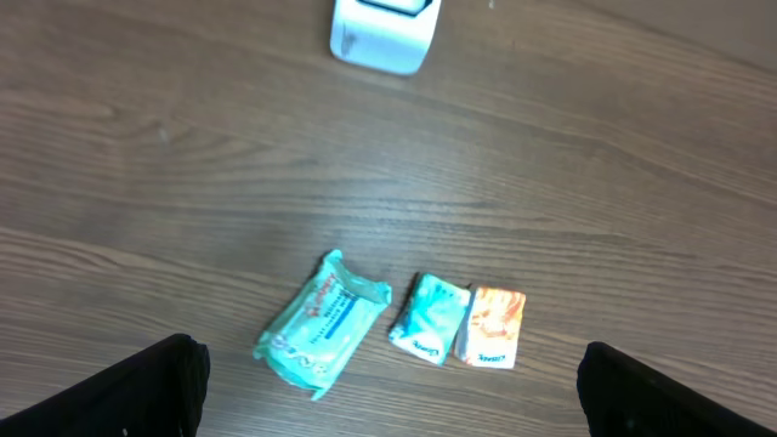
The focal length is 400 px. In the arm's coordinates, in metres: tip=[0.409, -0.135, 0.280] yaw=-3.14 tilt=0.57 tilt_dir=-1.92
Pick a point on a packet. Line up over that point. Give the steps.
Packet: at (308, 341)
Spot straight below the gripper: (324, 279)
Gap right in the image ~ -0.012 m
Gap up in the image ~ -0.055 m
Image right, in the arm's axes = (cos(yaw), sin(yaw)) = (cos(-3.14), sin(-3.14)) = (-1.000, -0.002)
Image up, in the arm's axes = (-sin(yaw), cos(yaw)) = (0.002, -1.000)
Move = gap right * image right + gap up * image up = -0.012 * (-1.000, -0.002) + (-0.055) * (0.002, -1.000) = (0.012, 0.055) m
New position = tip + move = (0.409, -0.135) + (0.012, 0.055) = (0.421, -0.080) m
Length of the move = sqrt(0.012**2 + 0.055**2) = 0.056 m
Already lined up (within 0.02 m)? 0.056 >= 0.02, so no
